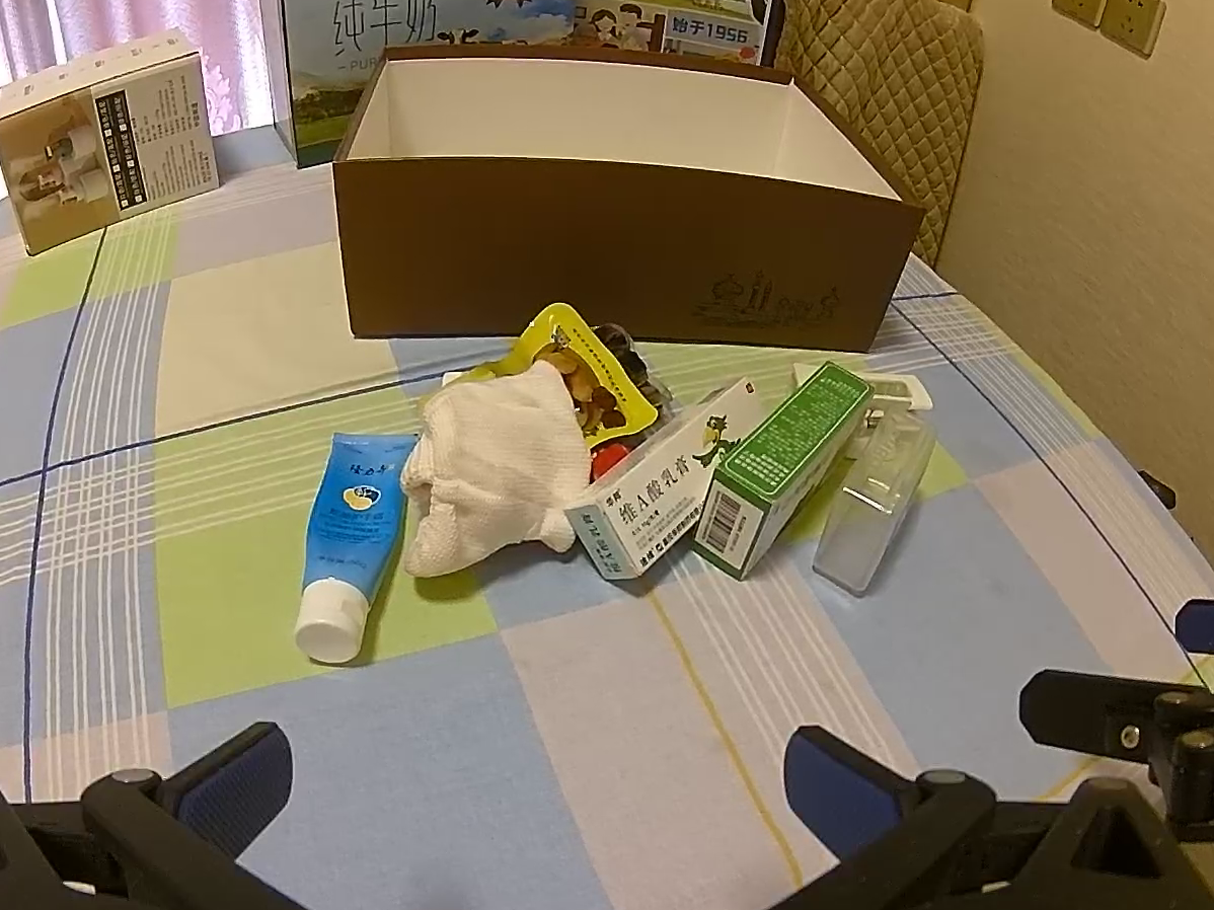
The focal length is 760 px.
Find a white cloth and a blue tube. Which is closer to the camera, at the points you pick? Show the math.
White cloth: at (500, 459), depth ≈ 30.9 cm
Blue tube: at (359, 505), depth ≈ 34.9 cm
Compare the depths: 30.9 < 34.9
Closer: white cloth
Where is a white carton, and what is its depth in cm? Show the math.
Position in the image: (647, 501)
Opposite edges: (646, 441), (701, 508)
Size in the image = √((701 − 646)² + (508 − 441)²) = 87 px
Real size ≈ 4.0 cm
Distance from the camera = focal length × real size ÷ size in the image = 760 × 4.0 ÷ 87 = 34.9 cm
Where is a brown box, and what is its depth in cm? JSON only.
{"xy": [663, 194], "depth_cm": 36.9}
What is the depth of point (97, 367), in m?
0.418
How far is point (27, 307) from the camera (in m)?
0.458
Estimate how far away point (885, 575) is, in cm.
34.9
